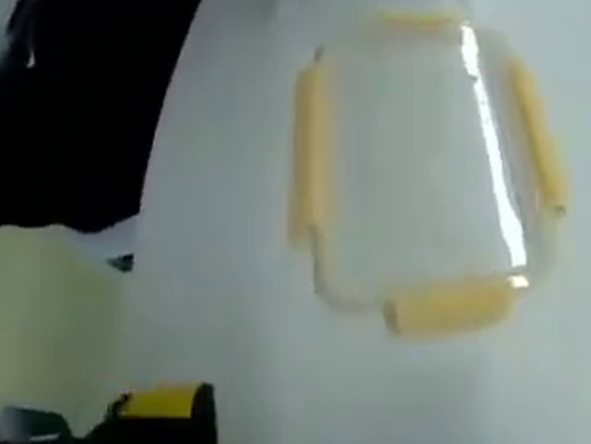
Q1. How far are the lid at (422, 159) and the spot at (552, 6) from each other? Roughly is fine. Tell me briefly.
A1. ~213mm

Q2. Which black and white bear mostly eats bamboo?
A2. The giant panda

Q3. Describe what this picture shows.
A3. A clear, rounded rectangular lid with yellowish-orange flaps on its sides rests on a white surface, with something black at the upper left and a yellow and black gripper part at the bottom left.

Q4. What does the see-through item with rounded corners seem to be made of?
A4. It seems to be made of clear plastic or glass.

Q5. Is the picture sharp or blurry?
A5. Rather blurry

